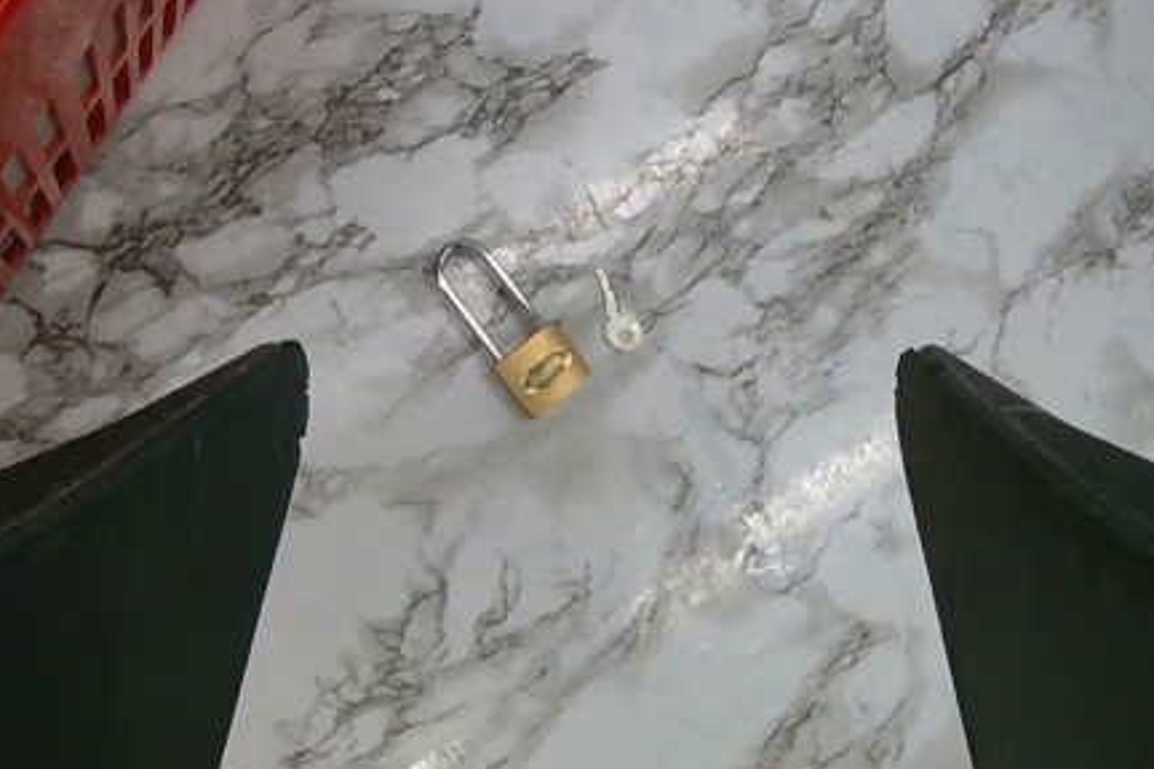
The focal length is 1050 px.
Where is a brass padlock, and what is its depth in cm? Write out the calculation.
Position in the image: (543, 372)
Edges: (446, 245), (566, 399)
Span in the image = sqrt((566 - 446)^2 + (399 - 245)^2) = 195 px
True span ≈ 7.6 cm
Depth = focal length * true span / span in the image = 1050 * 7.6 / 195 = 40.9 cm
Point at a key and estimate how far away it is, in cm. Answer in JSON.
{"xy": [621, 327], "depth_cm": 42.5}
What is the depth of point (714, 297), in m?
0.441
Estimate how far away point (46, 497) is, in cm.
9.1
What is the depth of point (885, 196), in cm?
47.8
